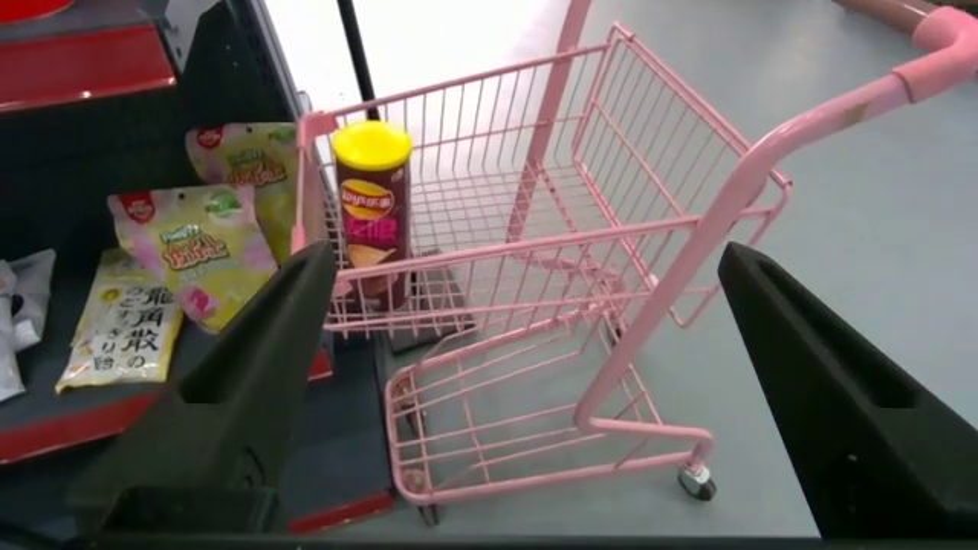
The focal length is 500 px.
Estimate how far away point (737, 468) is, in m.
1.08
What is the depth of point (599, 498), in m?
1.06
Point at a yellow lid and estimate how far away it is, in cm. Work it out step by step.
Position in the image: (372, 144)
Edge pixels: (333, 145), (411, 145)
Size in the image = 411 − 333 = 78 px
Physical size ≈ 6.7 cm
Depth = focal length × physical size ÷ size in the image = 500 × 6.7 ÷ 78 = 42.9 cm
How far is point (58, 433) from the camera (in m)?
0.63
